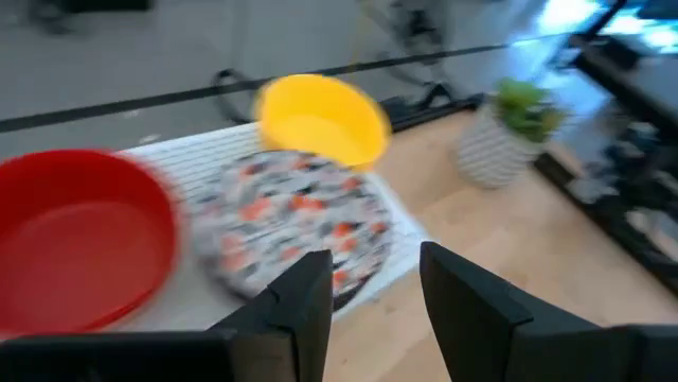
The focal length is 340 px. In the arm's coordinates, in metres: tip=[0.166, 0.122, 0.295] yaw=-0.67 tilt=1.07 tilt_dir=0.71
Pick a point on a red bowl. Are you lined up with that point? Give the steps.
Red bowl: pixel (90, 226)
Going straight down, the gripper lands: below the image
Gap right in the image ≈ -0.136 m
Gap up in the image ≈ 0.071 m
Image right, in the arm's axes = (cos(yaw), sin(yaw)) = (cos(-0.67), sin(-0.67)) = (0.784, -0.621)
Image up, in the arm's axes = (-sin(yaw), cos(yaw)) = (0.621, 0.784)
Move = gap right × image right + gap up × image up = -0.136 × (0.784, -0.621) + 0.071 × (0.621, 0.784) = (-0.063, 0.140) m
Goal = tip + move = (0.166, 0.122) + (-0.063, 0.140) = (0.103, 0.262) m
Length of the move = √((-0.063)² + 0.140²) = 0.154 m
Lined up (within 0.02 m)? 0.154 ≥ 0.02, so no
